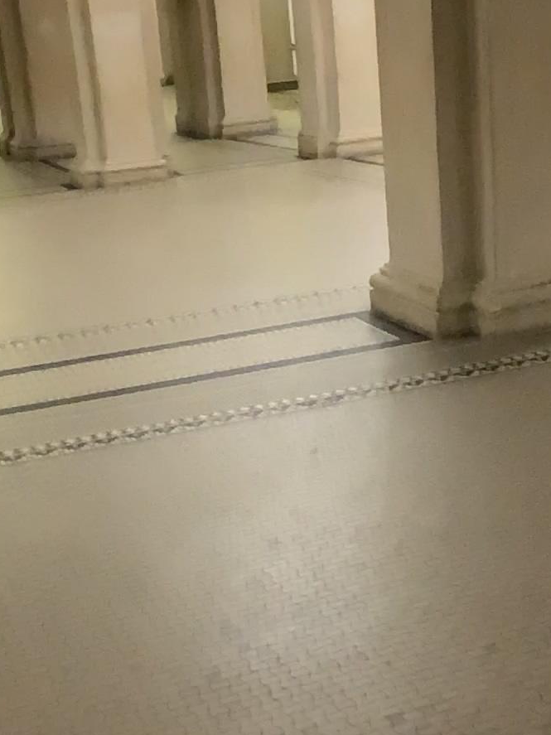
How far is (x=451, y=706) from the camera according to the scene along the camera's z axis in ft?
9.87

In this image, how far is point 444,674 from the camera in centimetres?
315

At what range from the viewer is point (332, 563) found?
380 centimetres

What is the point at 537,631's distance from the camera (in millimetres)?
3321

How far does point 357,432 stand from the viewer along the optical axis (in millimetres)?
4904

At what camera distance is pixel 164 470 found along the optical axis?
4.69 metres

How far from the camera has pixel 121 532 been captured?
4180 mm

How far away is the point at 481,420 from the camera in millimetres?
4940
